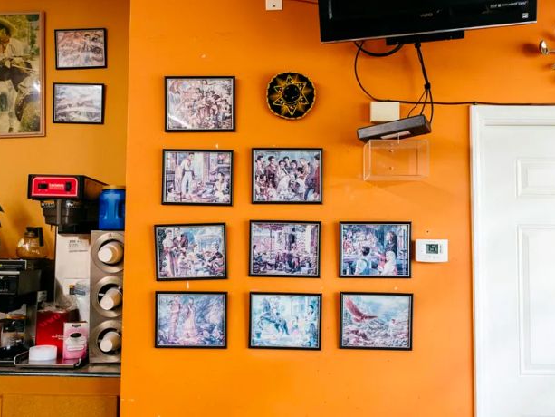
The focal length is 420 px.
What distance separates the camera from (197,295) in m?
2.06

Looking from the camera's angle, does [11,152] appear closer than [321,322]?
No

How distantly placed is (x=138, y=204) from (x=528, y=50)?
2.10m

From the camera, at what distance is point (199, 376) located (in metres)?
2.06

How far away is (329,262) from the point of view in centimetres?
205

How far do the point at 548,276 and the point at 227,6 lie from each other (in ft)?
6.90

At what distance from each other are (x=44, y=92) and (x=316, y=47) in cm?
189

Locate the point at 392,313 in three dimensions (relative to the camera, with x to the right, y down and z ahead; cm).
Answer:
(56, 50, 201)

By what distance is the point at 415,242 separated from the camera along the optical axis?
2.02 metres

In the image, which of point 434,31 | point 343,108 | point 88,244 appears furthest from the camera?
point 88,244

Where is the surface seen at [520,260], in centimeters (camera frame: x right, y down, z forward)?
(121, 26, 206)

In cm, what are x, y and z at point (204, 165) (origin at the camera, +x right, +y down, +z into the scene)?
(-36, -21, 208)

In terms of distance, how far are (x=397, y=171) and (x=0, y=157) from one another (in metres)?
2.57

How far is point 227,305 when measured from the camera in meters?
2.06

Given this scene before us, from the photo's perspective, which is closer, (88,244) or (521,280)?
(521,280)

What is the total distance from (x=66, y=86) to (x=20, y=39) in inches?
18.6

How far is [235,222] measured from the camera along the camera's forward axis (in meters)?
2.08

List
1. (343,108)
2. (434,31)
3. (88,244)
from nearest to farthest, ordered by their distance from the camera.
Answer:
(434,31) → (343,108) → (88,244)

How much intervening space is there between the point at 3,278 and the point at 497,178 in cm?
262

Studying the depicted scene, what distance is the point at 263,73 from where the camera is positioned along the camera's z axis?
2122mm

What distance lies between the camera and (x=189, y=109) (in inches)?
83.2

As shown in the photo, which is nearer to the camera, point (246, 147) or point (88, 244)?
point (246, 147)

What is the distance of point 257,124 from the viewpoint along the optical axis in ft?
6.89
